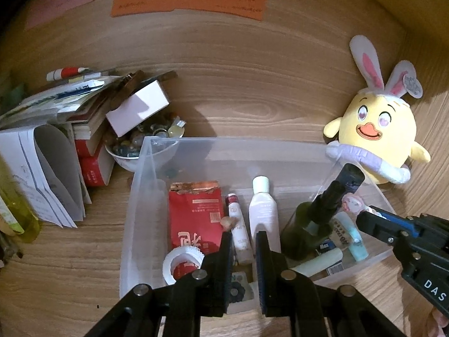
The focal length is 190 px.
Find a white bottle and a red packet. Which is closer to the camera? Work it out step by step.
White bottle: pixel (263, 212), depth ≈ 21.2 cm
Red packet: pixel (196, 212), depth ≈ 18.3 cm
Comparison: 18.3 < 21.2
Closer: red packet
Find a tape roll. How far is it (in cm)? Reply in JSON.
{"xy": [179, 259], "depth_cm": 14.3}
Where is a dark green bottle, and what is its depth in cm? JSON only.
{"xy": [312, 225], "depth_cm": 16.2}
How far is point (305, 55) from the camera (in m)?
0.247
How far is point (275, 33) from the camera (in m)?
0.212
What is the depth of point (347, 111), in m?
0.313
